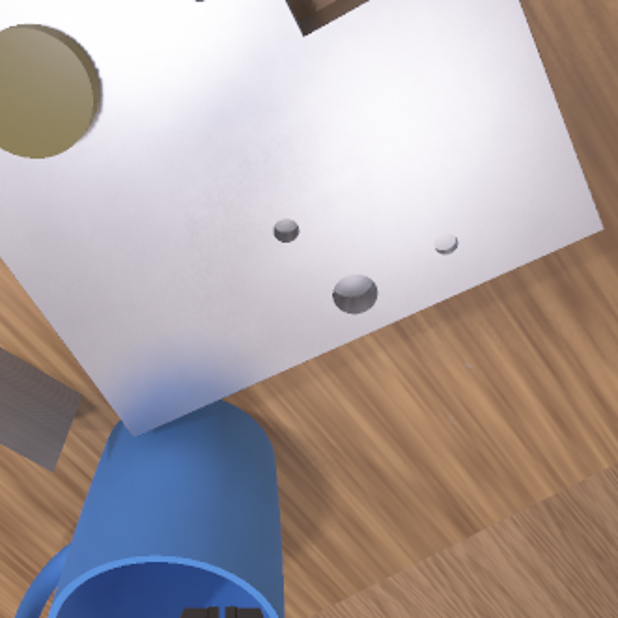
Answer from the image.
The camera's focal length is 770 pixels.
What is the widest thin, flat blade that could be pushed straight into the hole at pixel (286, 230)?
~9 mm
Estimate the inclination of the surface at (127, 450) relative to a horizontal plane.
~88°
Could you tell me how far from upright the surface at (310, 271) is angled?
~90°
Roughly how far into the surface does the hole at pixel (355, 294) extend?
~13 mm
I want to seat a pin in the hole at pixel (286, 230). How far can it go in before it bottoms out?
~9 mm
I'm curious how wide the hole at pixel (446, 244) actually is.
~8 mm
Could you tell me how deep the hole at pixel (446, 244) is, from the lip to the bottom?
~4 mm
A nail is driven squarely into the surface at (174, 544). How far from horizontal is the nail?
~0°
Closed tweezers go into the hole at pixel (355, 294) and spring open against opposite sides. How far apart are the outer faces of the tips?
~16 mm
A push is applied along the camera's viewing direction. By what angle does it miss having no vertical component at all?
~62°
